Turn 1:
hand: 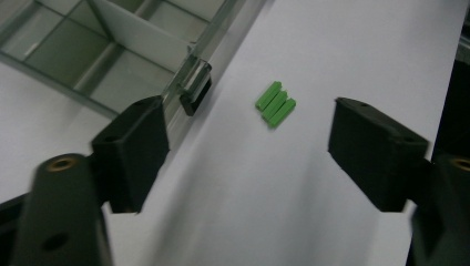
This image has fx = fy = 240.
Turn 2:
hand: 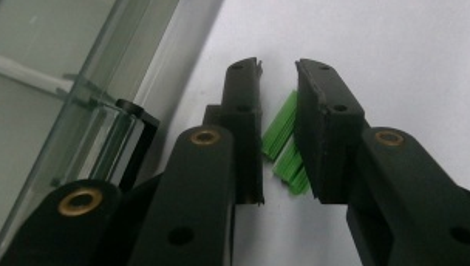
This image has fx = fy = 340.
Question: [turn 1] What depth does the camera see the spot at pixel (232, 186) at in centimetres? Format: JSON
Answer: {"estimate_cm": 14.7}

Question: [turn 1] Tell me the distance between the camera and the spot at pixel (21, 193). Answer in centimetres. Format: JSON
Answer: {"estimate_cm": 13.2}

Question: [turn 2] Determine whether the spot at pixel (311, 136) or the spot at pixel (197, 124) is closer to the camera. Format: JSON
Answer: {"estimate": "spot at pixel (311, 136)"}

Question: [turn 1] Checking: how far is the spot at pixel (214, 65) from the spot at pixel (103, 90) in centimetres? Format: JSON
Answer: {"estimate_cm": 7.4}

